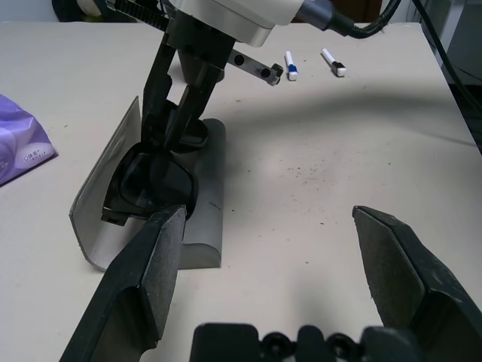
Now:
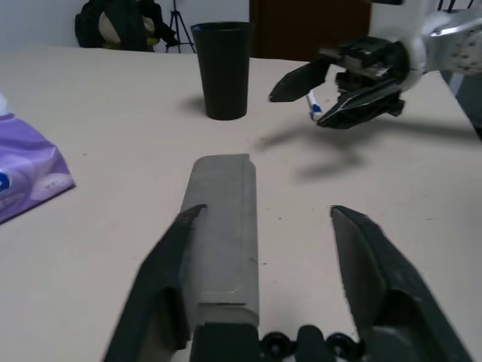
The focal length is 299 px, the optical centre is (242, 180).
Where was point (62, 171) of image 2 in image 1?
[43, 141]
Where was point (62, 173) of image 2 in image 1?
[42, 143]
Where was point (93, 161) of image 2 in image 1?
[74, 132]
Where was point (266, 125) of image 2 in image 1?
[243, 89]
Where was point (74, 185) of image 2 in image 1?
[56, 154]
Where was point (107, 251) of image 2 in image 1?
hidden
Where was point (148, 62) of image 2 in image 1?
[128, 33]
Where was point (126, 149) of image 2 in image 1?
[106, 119]
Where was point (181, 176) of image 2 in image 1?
hidden
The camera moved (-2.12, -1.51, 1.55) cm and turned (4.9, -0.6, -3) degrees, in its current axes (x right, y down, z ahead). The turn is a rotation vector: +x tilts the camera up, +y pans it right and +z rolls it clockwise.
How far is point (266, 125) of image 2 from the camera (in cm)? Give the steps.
In image 1: (243, 89)
Lens distortion: small
Corrected for the turn = (243, 89) rotated by (-4.9, 0.6, 3) degrees = (250, 117)
Shift in x = 250 - 266 = -16 px
Pixels from centre = 250 - 242 = 8 px
Depth = (focal length * move right - pixels from centre * move ahead) / shift = (299 * (-2.12) - 8 * 1.55) / (-16) = (-633.88 - 12.4) / (-16) = -646.28 / (-16) = 40.4 cm
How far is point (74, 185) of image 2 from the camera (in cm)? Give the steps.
In image 1: (56, 154)
Lens distortion: small
Corrected for the turn = (56, 154) rotated by (-4.9, 0.6, 3) degrees = (62, 170)
Shift in y = 170 - 185 = -15 px
Pixels from centre = 170 - 180 = -10 px
Depth = (focal length * move down - pixels from centre * move ahead) / shift = (299 * (-1.51) - (-10) * 1.55) / (-15) = (-451.49 - (-15.5)) / (-15) = -435.99 / (-15) = 29.1 cm
